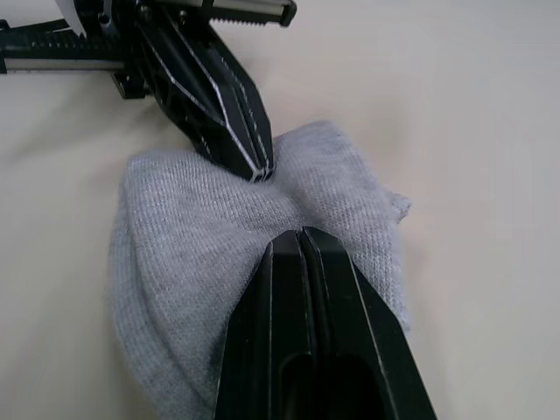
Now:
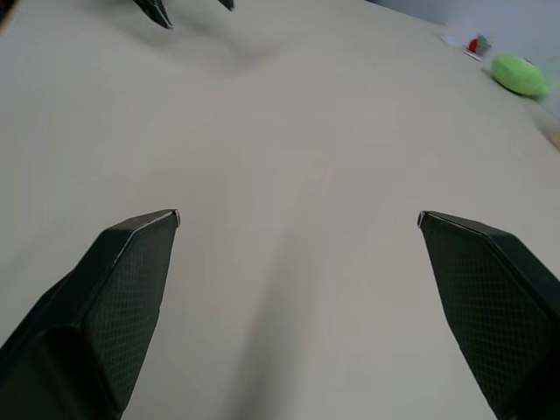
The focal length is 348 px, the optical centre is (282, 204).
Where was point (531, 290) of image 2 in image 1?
on the gripper
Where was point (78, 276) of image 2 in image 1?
on the gripper
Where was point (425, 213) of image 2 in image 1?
on the gripper
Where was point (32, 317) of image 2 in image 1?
on the gripper
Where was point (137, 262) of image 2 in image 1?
on the gripper
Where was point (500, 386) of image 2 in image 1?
on the gripper
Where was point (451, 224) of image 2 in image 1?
on the gripper
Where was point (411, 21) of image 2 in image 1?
out of view
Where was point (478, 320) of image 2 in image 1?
on the gripper
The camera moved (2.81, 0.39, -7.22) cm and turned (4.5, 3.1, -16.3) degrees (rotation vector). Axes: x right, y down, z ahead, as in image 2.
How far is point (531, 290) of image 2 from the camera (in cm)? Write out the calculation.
In image 1: it moves with the camera, so can't triangulate
Depth by eye ≈ 5.9 cm
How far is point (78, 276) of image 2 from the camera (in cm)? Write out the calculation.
In image 1: it moves with the camera, so can't triangulate
Depth by eye ≈ 6.0 cm
